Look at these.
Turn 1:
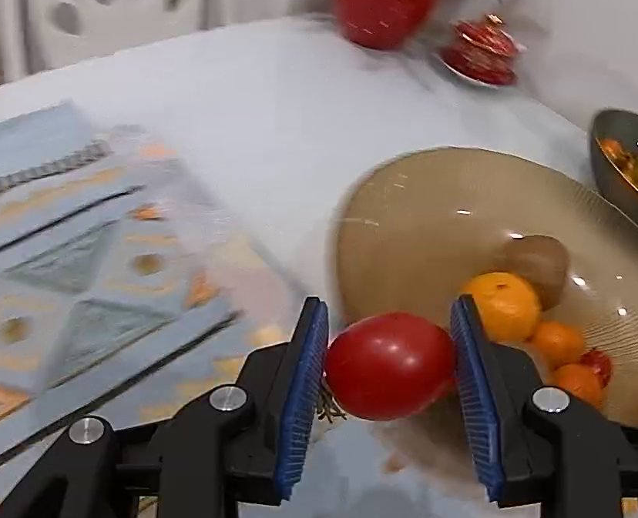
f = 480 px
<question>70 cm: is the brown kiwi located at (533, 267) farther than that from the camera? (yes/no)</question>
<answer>No.</answer>
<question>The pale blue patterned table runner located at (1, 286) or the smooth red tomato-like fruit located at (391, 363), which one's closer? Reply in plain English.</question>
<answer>The smooth red tomato-like fruit.</answer>
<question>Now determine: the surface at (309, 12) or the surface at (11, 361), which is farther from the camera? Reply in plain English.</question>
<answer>Looks like the surface at (309, 12).</answer>
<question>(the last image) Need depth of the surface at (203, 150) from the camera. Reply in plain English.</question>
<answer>The surface at (203, 150) sits about 40.9 cm away.</answer>
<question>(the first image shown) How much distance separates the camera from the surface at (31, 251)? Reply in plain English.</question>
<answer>Maybe 28.1 cm.</answer>
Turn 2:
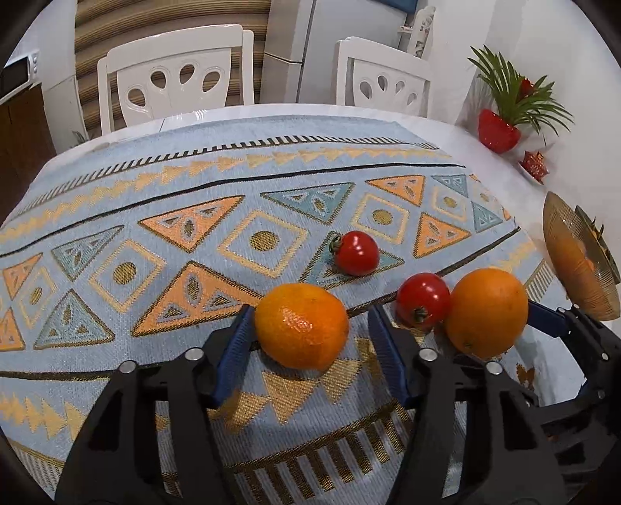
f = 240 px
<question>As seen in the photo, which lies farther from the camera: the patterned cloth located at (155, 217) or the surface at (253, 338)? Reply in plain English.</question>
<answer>Farther: the patterned cloth located at (155, 217)</answer>
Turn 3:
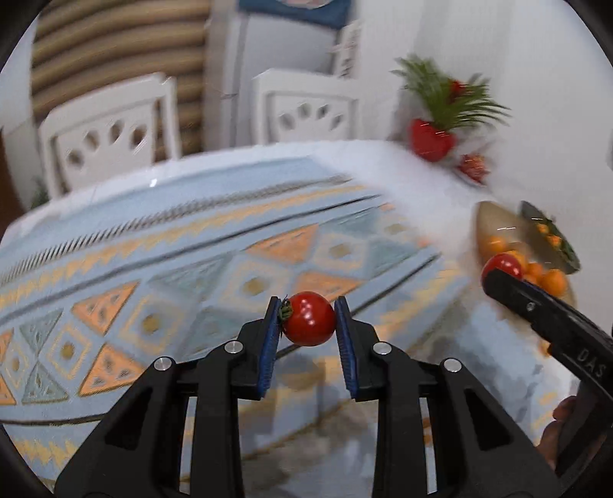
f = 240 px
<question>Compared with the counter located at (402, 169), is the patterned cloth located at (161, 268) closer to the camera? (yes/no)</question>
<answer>Yes.</answer>
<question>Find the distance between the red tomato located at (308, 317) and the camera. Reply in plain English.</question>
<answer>Somewhere near 10.6 cm.</answer>
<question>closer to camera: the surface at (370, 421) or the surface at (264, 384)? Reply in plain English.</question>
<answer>Going with the surface at (264, 384).</answer>
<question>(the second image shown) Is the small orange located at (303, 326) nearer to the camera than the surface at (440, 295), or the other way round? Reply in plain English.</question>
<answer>Should be the small orange located at (303, 326).</answer>
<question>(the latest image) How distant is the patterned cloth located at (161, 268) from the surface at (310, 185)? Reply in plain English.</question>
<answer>Just about 23.5 cm.</answer>
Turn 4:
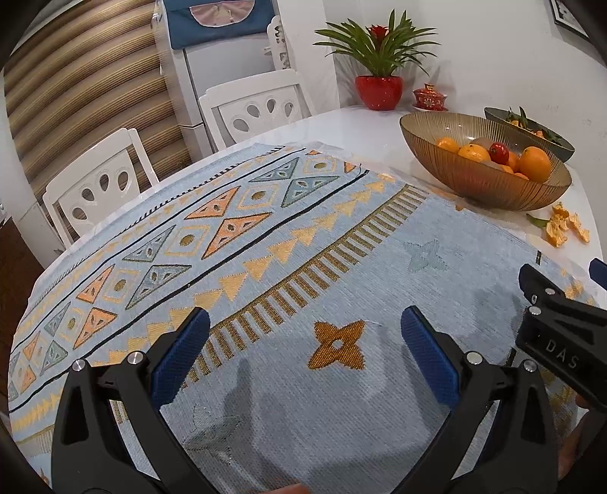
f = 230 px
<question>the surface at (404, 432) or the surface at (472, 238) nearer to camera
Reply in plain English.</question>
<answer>The surface at (404, 432).</answer>
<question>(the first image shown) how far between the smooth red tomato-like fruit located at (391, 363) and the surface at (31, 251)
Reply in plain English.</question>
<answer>About 27.3 cm.</answer>
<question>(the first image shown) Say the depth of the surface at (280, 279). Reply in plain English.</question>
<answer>The depth is 32.1 cm.</answer>
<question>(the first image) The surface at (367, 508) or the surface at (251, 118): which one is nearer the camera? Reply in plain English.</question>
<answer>Should be the surface at (367, 508).</answer>
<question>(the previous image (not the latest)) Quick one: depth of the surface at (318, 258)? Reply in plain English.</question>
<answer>It's 24.4 cm away.</answer>
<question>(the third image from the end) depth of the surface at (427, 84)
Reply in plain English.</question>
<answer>I'd estimate 55.8 cm.</answer>
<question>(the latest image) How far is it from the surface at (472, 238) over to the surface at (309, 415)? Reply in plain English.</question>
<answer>Roughly 19.4 cm.</answer>
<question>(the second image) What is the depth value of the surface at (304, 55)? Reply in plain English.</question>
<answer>It's 75.9 cm away.</answer>
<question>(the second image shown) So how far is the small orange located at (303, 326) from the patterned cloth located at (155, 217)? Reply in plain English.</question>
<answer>Just about 13.9 cm.</answer>
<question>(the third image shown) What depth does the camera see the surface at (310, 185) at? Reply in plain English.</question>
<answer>Around 34.5 cm.</answer>
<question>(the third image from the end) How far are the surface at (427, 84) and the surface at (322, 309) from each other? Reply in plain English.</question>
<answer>Just about 79.7 cm.</answer>
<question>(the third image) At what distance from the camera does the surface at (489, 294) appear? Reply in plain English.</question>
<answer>It's about 11.3 cm away.</answer>
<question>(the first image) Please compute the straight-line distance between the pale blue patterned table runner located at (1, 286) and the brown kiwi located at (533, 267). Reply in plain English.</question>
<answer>They're about 36.2 cm apart.</answer>
